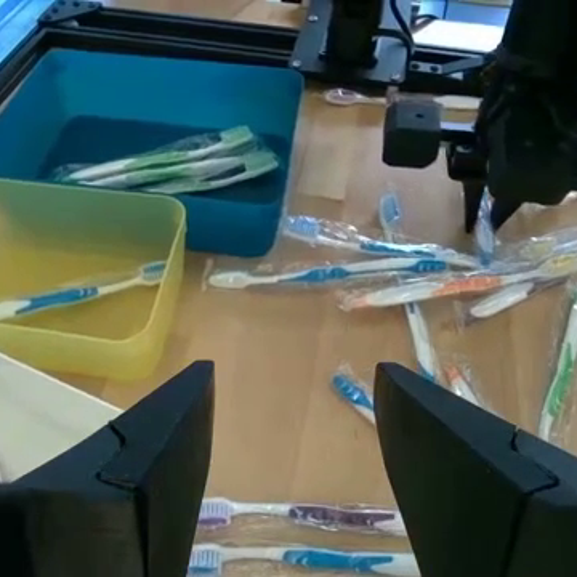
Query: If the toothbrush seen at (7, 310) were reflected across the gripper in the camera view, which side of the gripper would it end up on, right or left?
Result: right
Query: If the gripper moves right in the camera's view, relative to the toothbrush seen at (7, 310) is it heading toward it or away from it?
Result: away from it
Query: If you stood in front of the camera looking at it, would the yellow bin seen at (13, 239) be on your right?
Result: yes
